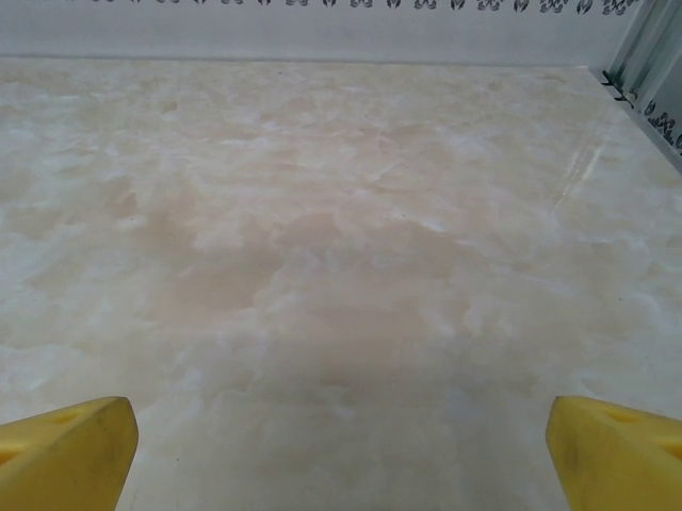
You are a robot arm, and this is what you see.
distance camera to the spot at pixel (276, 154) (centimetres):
29
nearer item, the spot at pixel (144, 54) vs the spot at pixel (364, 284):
spot at pixel (364, 284)
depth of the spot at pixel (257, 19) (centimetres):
39
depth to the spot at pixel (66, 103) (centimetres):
33
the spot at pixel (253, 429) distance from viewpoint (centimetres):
17
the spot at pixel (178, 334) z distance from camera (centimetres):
20
